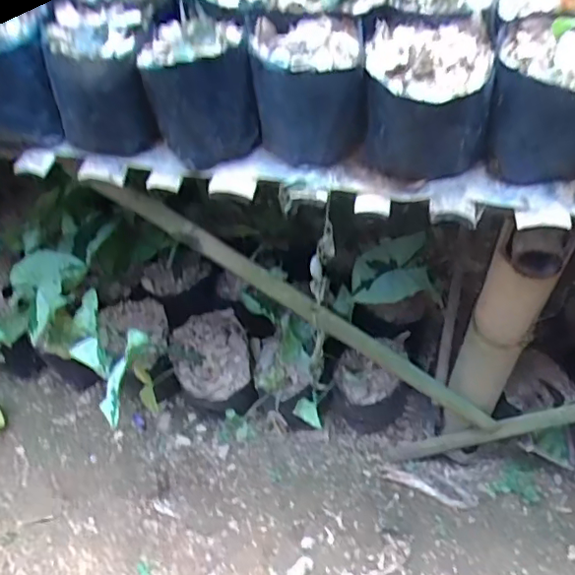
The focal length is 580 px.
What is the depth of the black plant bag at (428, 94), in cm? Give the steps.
Edges: (425, 14), (425, 180)
True size ≈ 13.8 cm
Apparent size = 180 - 14 = 166 px
Depth = focal length * true size / apparent size = 580 * 13.8 / 166 = 48.2 cm
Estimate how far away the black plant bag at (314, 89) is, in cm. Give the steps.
Edges: (307, 16), (307, 166)
True size ≈ 12.7 cm
Apparent size = 166 - 16 = 150 px
Depth = focal length * true size / apparent size = 580 * 12.7 / 150 = 49.1 cm
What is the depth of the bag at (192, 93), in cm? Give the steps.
Edges: (185, 20), (210, 168)
True size ≈ 13.0 cm
Apparent size = sqrt((210 - 185)^2 + (168 - 20)^2) = 150 px
Depth = focal length * true size / apparent size = 580 * 13.0 / 150 = 50.3 cm
